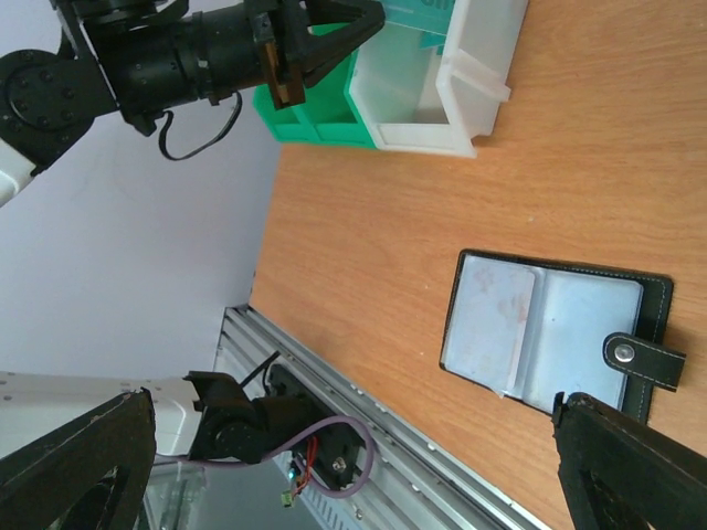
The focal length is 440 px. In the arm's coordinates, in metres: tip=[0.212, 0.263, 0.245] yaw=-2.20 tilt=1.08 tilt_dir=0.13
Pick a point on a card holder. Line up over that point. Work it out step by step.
Card holder: at (632, 352)
Spot straight below the gripper: (698, 389)
Error right in the picture ≈ -0.019 m
Error up in the picture ≈ 0.019 m
Picture right, in the arm's axes = (cos(yaw), sin(yaw)) = (cos(-2.20), sin(-2.20)) = (-0.589, -0.808)
Picture up, in the arm's axes = (-sin(yaw), cos(yaw)) = (0.808, -0.589)
Move = error right × picture right + error up × picture up = -0.019 × (-0.589, -0.808) + 0.019 × (0.808, -0.589) = (0.027, 0.004) m
Goal = tip + move = (0.212, 0.263) + (0.027, 0.004) = (0.239, 0.267) m
Length of the move = √(0.027² + 0.004²) = 0.027 m
Lined up to begin with (within 0.02 m)? 0.027 ≥ 0.02, so no
